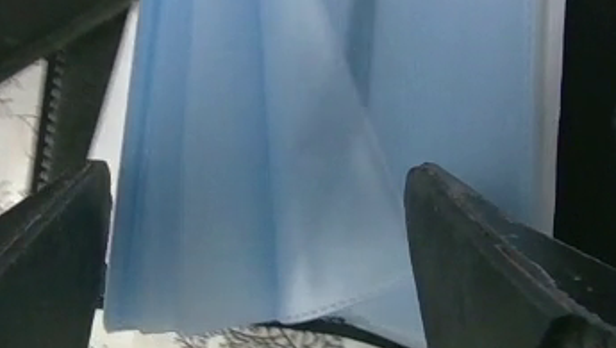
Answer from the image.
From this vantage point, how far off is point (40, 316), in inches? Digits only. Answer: 4.1
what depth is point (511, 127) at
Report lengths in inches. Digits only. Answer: 5.9
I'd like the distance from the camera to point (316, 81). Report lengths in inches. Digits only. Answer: 6.2
